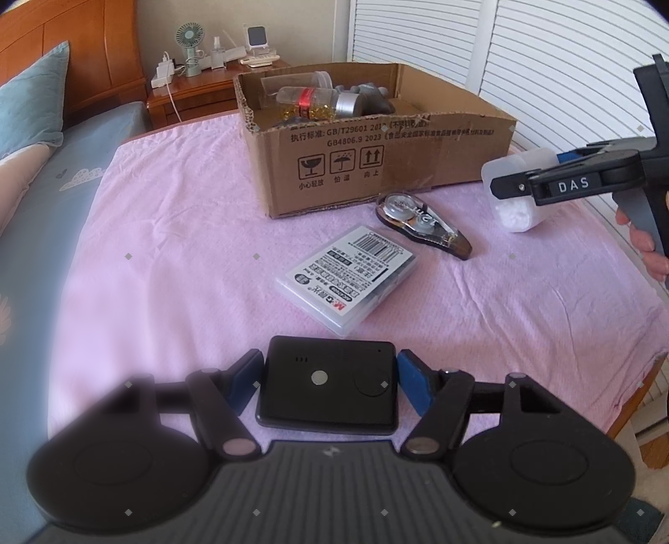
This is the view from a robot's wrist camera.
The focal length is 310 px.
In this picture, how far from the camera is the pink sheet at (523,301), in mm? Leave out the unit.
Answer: 198
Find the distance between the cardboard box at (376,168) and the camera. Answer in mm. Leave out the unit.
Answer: 235
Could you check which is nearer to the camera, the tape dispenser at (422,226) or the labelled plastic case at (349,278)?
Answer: labelled plastic case
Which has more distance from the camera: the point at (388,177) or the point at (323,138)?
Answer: point at (388,177)
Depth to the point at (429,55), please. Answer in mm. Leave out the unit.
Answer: 706
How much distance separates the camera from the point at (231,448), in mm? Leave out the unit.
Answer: 59
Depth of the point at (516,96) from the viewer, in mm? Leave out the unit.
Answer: 488
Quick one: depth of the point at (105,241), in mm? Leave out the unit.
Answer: 229
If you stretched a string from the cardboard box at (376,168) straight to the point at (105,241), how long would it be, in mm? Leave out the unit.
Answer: 249
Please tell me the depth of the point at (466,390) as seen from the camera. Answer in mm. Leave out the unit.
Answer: 83
